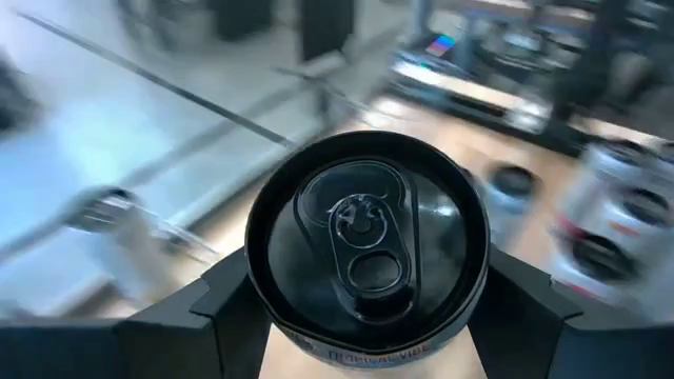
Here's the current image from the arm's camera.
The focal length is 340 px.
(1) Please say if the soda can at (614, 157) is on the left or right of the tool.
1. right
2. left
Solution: 1
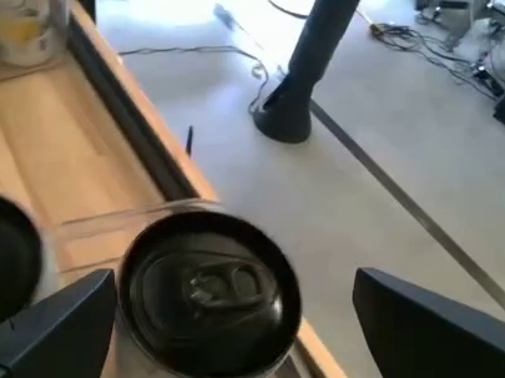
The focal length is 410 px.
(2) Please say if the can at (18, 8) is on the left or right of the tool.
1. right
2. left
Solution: 2
